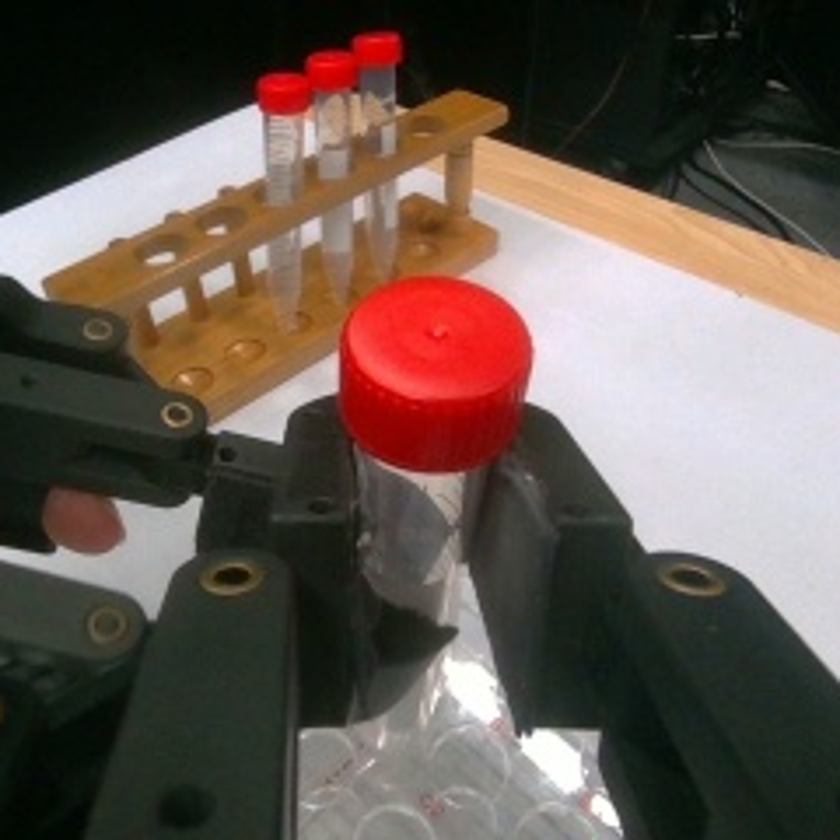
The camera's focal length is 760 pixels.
<question>narrower than 4 cm, the red cap at (439, 344)?
a. Yes
b. No</question>
<answer>a. Yes</answer>
<question>The wooden rack at (215, 351) from the red cap at (439, 344), distance?
a. 31 cm
b. 10 cm
c. 17 cm
d. 6 cm</question>
<answer>a. 31 cm</answer>
